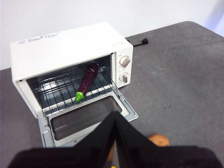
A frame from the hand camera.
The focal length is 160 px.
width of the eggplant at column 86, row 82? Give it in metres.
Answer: About 0.034 metres.
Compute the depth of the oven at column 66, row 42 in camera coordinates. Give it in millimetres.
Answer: About 530 millimetres.
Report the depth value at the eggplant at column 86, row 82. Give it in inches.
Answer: About 20.8 inches.
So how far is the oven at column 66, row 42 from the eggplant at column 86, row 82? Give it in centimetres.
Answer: About 15.0 centimetres.
